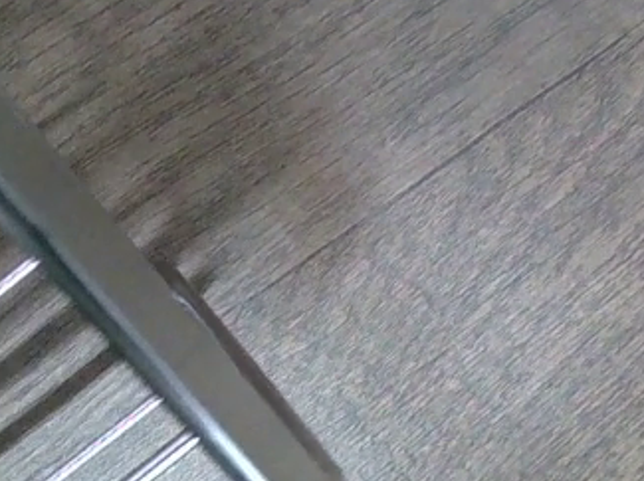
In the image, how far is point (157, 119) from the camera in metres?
0.145

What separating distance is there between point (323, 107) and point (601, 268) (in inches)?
2.73

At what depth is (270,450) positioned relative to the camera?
161 mm

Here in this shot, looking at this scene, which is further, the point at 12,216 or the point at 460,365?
the point at 460,365

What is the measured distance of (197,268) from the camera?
5.98 inches

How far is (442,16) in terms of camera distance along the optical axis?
0.149m

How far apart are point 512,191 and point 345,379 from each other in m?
0.052

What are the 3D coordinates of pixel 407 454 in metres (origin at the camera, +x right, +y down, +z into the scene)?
(0.019, 0.047, 0.169)

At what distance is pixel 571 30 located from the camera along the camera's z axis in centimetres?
15.4

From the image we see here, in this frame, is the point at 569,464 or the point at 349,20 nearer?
the point at 349,20

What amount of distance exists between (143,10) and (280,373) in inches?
2.99

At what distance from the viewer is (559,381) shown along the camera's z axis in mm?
171

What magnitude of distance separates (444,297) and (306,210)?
1.38 inches

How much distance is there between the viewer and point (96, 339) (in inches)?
5.97

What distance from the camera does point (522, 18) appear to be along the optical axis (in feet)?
0.497

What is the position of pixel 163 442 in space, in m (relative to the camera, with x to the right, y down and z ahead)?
(-0.033, 0.042, 0.159)

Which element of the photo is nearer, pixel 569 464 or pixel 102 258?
pixel 102 258

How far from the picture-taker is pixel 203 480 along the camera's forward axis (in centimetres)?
16.2

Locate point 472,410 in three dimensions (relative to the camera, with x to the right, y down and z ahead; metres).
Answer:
(0.033, 0.037, 0.169)

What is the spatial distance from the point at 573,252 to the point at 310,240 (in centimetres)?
5.6

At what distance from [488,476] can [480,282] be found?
4.6cm
